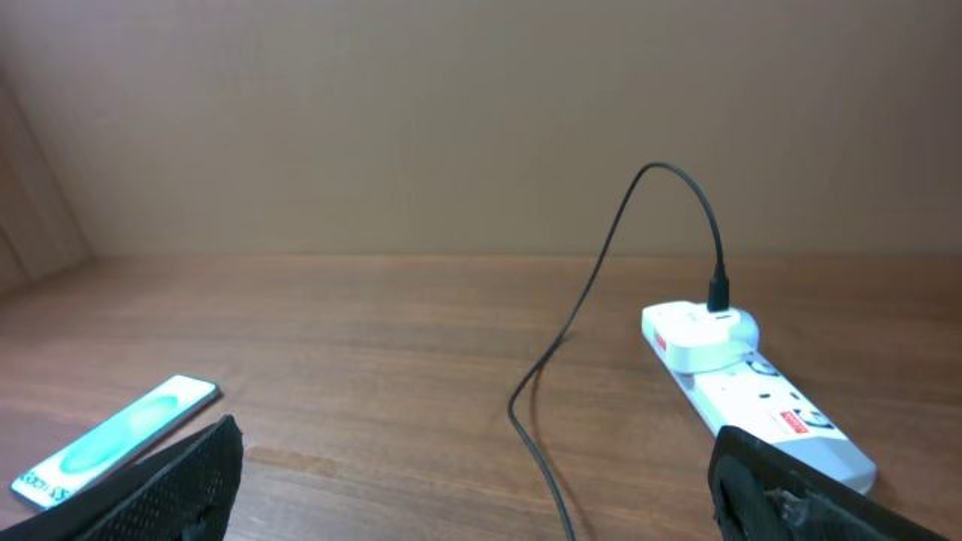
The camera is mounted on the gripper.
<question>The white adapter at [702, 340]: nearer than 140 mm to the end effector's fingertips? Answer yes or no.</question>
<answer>no</answer>
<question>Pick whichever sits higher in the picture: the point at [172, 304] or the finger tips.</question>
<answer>the point at [172, 304]</answer>
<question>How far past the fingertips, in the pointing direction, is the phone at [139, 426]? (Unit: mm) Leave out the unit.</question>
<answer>245</answer>
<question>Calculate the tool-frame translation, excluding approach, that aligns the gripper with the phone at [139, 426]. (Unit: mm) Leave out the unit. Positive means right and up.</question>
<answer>(-289, -221)</answer>
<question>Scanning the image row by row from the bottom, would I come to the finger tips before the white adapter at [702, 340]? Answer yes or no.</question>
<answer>yes</answer>
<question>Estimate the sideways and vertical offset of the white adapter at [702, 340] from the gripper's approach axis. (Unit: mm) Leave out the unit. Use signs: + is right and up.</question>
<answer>(158, -116)</answer>
